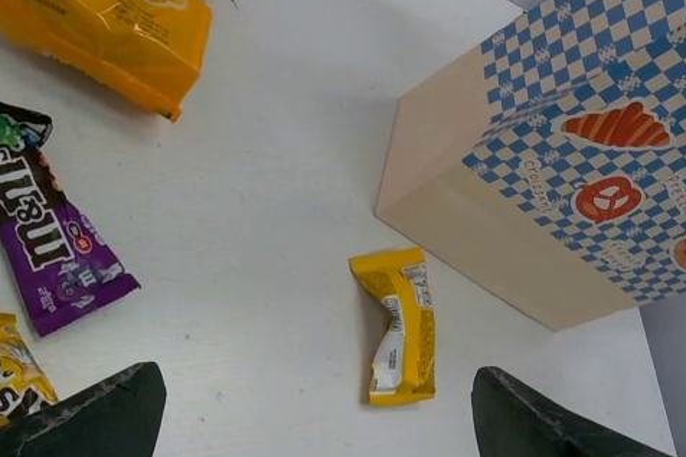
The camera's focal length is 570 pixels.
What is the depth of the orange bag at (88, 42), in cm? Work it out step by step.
Actual size ≈ 11.7 cm
Opposite edges: (12, 42), (208, 42)
Size in the image = 208 - 12 = 196 px
Depth = focal length × actual size / size in the image = 570 × 11.7 / 196 = 34.0 cm
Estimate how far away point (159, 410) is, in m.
0.15
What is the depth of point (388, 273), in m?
0.47
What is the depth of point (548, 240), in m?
0.49
